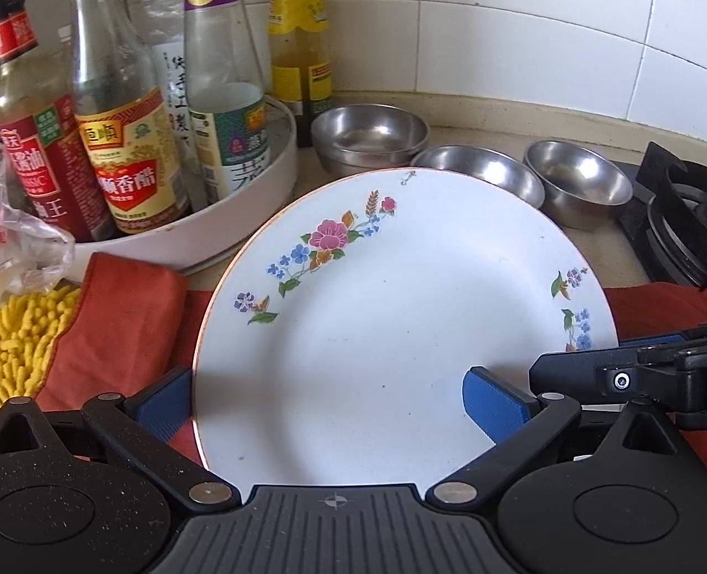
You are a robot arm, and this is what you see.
* **the point at (163, 223) z distance from camera:** 29 centimeters
* **measured depth of the point at (7, 188):** 21 centimeters
* **distance between the point at (487, 360) and the point at (529, 311):** 3 centimeters
* **the point at (487, 360) depth estimate:** 16 centimeters
* **deeper object, the point at (408, 160) vs the point at (71, 83):** The point at (408, 160)
* **3D distance between the point at (7, 188) and the point at (163, 223):** 13 centimeters
